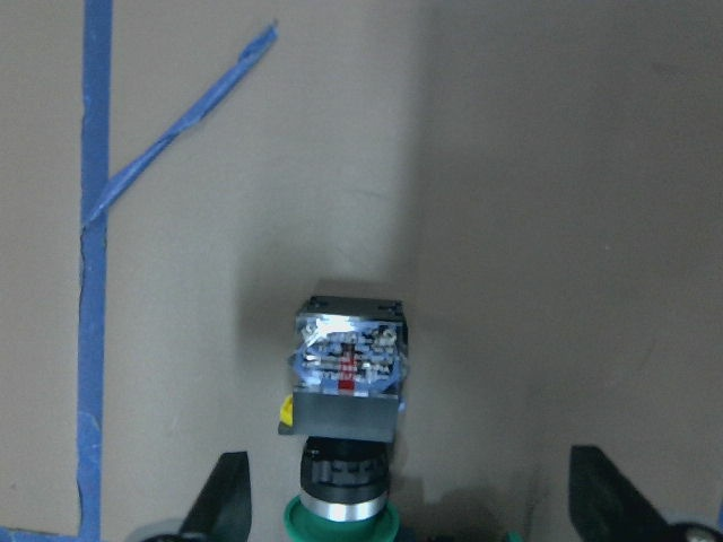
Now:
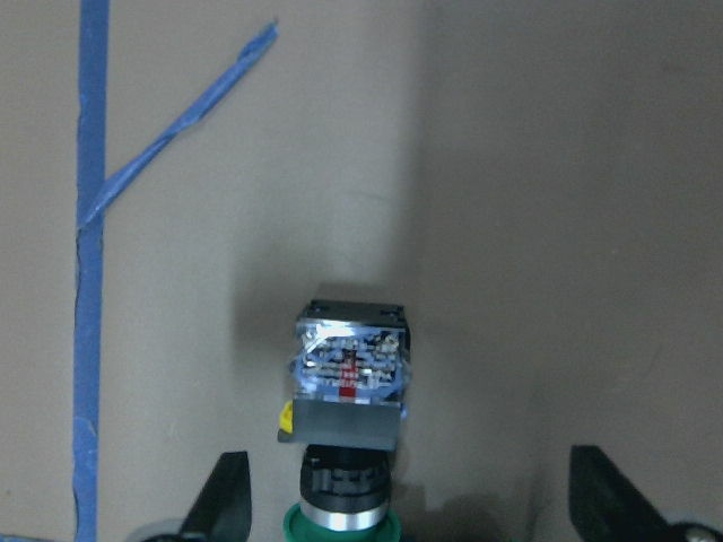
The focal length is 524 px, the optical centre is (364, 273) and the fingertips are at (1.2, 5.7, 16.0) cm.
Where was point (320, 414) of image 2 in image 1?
[319, 406]
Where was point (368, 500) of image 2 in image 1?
[367, 491]
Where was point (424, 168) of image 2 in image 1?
[420, 168]
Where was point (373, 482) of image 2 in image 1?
[372, 474]
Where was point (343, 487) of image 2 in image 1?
[343, 478]
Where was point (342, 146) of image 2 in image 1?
[340, 146]
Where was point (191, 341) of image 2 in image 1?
[193, 337]
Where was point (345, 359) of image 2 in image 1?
[343, 353]
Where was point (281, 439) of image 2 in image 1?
[282, 432]
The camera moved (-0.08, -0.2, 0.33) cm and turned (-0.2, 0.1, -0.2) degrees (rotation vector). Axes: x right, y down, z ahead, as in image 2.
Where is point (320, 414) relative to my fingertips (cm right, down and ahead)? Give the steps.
Match in image 1: (319, 406)
Lens distortion: small, but the shift is too small to rely on once the turn is undone
Estimated depth ~ 16.2 cm
Right of the camera = (x - centre x) * depth / focal length = (320 - 364) * 16.2 / 524 = -1.4 cm
Down from the camera = (y - centre y) * depth / focal length = (414 - 273) * 16.2 / 524 = 4.4 cm
Offset = (right, down, depth) - fingertips = (-1.4, 4.4, 16.2) - (1.2, 5.7, 16.0) = (-2.6, -1.3, 0.2) cm
Between the fingers? maybe
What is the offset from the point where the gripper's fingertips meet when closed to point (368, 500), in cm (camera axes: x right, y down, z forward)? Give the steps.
Match in image 1: (367, 491)
Lens distortion: small
Without the rotation = (367, 491) rotated by (0.2, -0.1, 0.2) degrees = (365, 489)
Disparity in y = 489 - 500 = -11 px
Pixels from centre = 489 - 273 = 216 px
Depth = (focal length * move down - pixels from centre * move ahead) / disparity = (524 * (-0.2) - 216 * 0.33) / (-11) = (-104.8 - 71.28) / (-11) = -176.08 / (-11) = 16.0 cm
Right of the camera = (x - centre x) * depth / focal length = (368 - 364) * 16.0 / 524 = 0.1 cm
Down from the camera = (y - centre y) * depth / focal length = (500 - 273) * 16.0 / 524 = 6.9 cm
Offset = (right, down, depth) - fingertips = (0.1, 6.9, 16.0) - (1.2, 5.7, 16.0) = (-1.1, 1.2, 0.0) cm
Between the fingers? maybe
